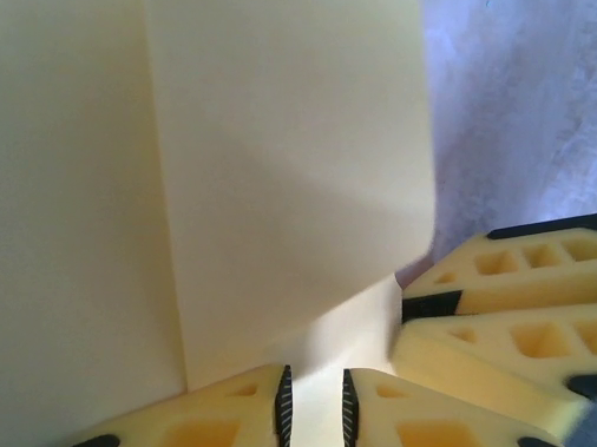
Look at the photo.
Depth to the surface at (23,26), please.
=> I'd estimate 4.9 centimetres.
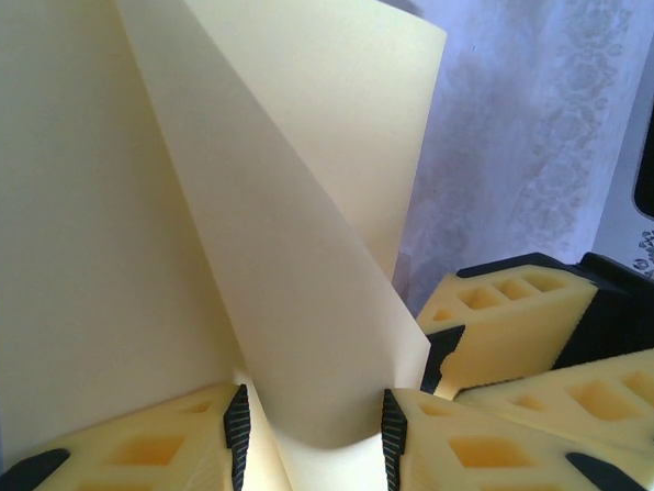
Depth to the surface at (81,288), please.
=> I'd estimate 6.3 centimetres.
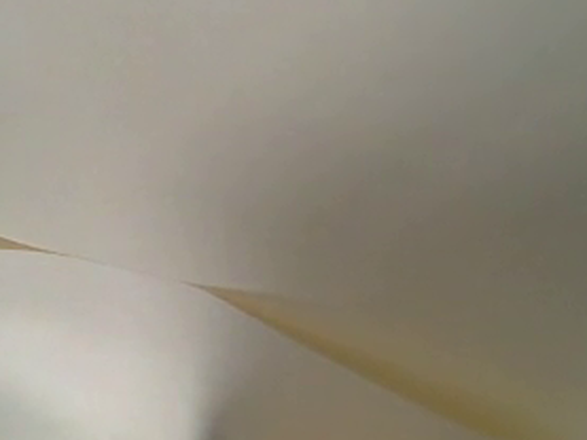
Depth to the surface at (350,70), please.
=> I'd estimate 7.1 centimetres.
